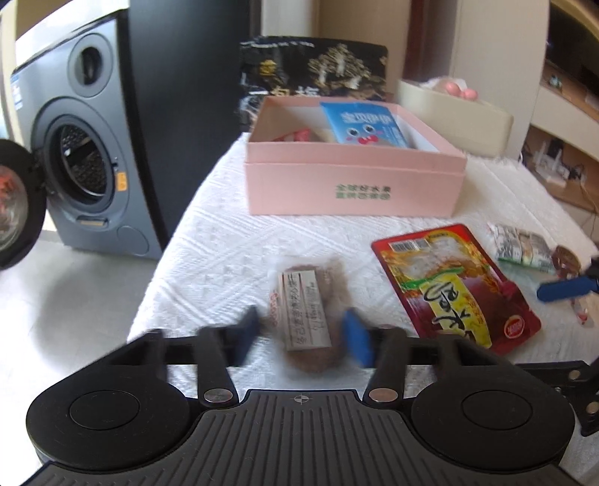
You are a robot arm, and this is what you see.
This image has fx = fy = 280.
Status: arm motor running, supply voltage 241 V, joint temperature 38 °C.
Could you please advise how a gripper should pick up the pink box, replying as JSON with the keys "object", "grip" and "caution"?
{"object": "pink box", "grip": "hold it gently by opposite sides or by one wall", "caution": "keep it level so the things inside do not spill out"}
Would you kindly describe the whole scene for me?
A black gripper is reaching over a surface covered with a white textured cloth, where several packaged items and an open-topped box are laid out. A front-loading washing machine with its door open stands on the left, and shelves and furniture can be seen in the background on the right.
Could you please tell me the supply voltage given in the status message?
The supply voltage is 241 V.
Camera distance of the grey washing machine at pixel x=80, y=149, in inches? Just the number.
28.6
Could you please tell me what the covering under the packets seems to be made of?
It seems to be made of textured fabric.
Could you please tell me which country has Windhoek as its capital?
Namibia
